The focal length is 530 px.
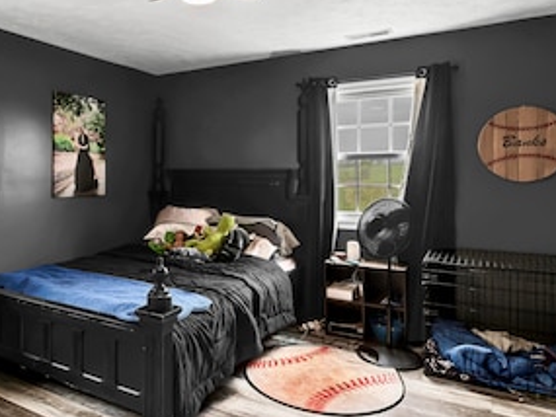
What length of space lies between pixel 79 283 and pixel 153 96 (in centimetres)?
259

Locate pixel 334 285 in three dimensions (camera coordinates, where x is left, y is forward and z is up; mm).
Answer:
(-406, 4480, -594)

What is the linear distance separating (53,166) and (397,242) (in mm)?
2639

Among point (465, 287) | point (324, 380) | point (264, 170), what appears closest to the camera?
point (324, 380)

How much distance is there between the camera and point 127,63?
15.4ft

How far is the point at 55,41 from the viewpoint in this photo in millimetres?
3831

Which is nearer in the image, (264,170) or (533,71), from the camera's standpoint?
(533,71)

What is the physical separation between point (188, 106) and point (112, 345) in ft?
9.89

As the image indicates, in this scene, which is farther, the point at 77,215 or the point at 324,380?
the point at 77,215

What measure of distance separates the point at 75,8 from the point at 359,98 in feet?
8.05

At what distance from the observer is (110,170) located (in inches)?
183

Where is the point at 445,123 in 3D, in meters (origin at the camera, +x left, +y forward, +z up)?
(-1.19, 4.15, 0.65)

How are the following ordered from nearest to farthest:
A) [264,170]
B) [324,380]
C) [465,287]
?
[324,380] < [465,287] < [264,170]

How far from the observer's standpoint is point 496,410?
130 inches

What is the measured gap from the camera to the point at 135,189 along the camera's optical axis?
5023mm

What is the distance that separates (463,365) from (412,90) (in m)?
2.02

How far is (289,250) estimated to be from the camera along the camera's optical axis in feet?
15.2

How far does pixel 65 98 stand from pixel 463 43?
122 inches

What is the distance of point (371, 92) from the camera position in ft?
14.8

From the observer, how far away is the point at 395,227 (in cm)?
393

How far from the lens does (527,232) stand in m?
4.12

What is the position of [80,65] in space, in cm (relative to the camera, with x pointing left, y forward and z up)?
(170, 421, 124)

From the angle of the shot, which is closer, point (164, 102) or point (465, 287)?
point (465, 287)
